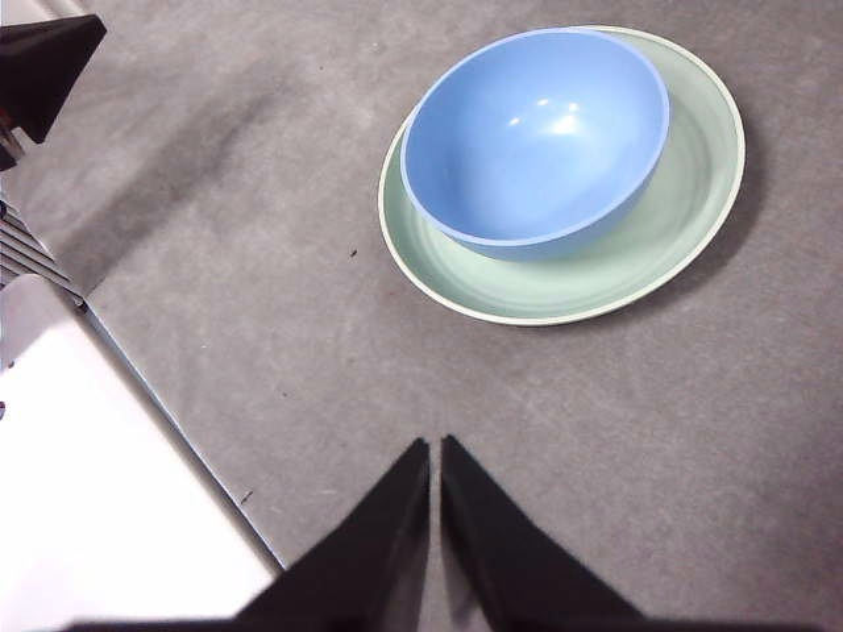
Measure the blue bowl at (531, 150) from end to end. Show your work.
Real size ~ 13.2 cm
Endpoints: (465, 245), (605, 34)
Size in the image = sqrt((605 - 465)**2 + (245 - 34)**2) = 253 px
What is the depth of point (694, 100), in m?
0.33
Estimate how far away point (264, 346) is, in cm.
37.0
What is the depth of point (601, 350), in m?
0.30
